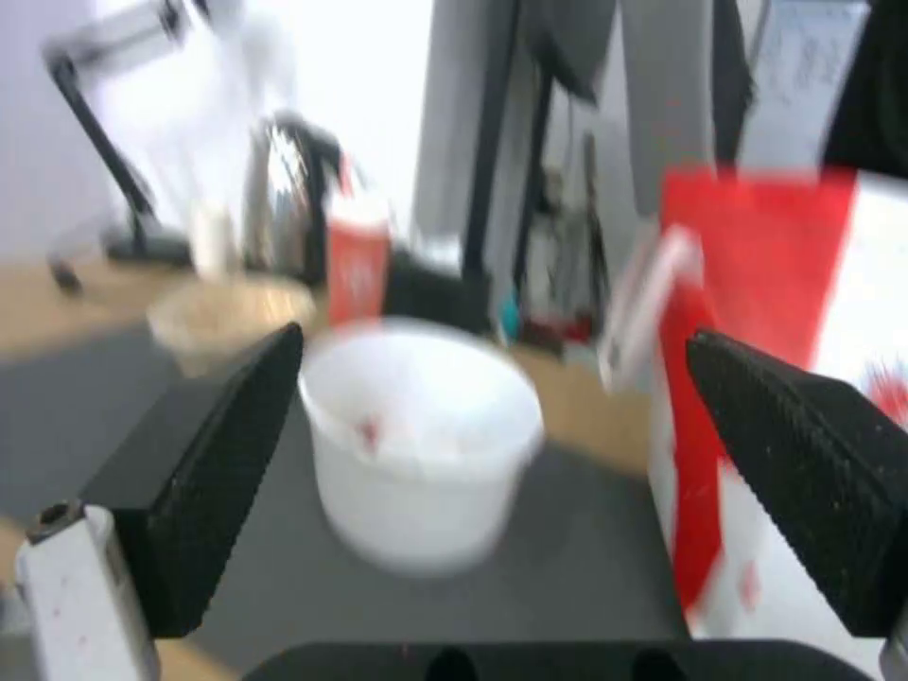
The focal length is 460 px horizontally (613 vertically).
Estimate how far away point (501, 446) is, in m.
0.480
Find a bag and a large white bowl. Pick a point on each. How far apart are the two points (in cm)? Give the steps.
Bag: pixel (790, 266), depth ≈ 29.4 cm
Large white bowl: pixel (421, 507), depth ≈ 35.9 cm
Difference across the image ≈ 27.8 cm
Depth difference = 35.9 − 29.4 = 6.5 cm
Total distance = √(difference across the image² + depth difference²) = √(27.8² + 6.5²) = 28.5 cm
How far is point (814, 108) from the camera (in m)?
2.209
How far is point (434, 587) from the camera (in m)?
0.377
